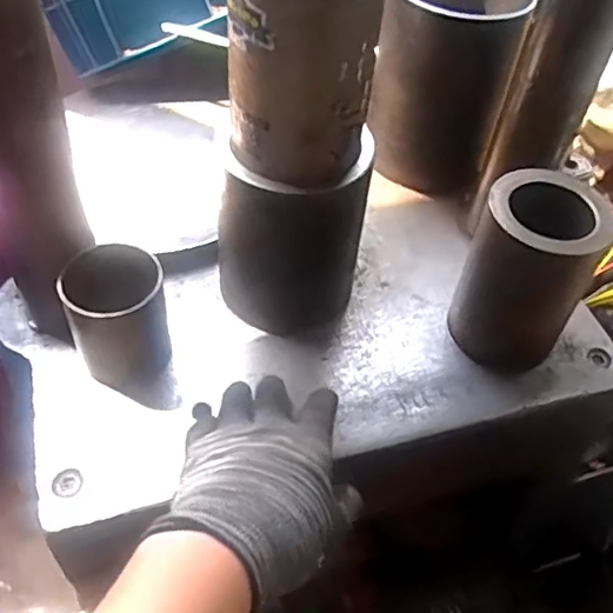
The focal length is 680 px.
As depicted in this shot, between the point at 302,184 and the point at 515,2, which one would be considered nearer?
the point at 302,184

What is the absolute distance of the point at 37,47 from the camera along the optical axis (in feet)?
1.29

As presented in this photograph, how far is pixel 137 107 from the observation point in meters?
0.71

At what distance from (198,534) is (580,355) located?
1.221ft

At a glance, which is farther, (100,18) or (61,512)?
(100,18)

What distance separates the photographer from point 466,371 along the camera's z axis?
1.785 ft

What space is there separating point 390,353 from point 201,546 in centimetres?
26.7

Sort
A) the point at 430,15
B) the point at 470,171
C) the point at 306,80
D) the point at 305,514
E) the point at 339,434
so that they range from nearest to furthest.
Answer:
the point at 305,514, the point at 306,80, the point at 339,434, the point at 430,15, the point at 470,171

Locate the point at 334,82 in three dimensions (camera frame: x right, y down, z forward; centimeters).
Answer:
(1.7, -13.6, 40.7)

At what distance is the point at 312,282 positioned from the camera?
538 millimetres

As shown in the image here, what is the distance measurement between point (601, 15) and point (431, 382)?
297 mm

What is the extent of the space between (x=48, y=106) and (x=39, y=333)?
196mm

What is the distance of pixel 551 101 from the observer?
0.53 meters

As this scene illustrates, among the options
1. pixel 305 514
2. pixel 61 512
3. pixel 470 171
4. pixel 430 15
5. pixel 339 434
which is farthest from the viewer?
pixel 470 171

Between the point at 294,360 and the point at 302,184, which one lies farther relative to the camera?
the point at 294,360

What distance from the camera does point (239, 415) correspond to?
455 mm

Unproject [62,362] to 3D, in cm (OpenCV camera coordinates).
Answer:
(-18.8, 4.3, 52.5)

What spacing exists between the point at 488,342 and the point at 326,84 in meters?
0.25

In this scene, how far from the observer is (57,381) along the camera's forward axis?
0.51 metres

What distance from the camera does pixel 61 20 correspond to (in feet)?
2.20

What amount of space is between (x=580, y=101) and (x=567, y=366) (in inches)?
8.35

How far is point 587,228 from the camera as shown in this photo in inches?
18.49

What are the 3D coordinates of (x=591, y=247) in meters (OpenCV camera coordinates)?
(0.196, -0.041, 0.465)
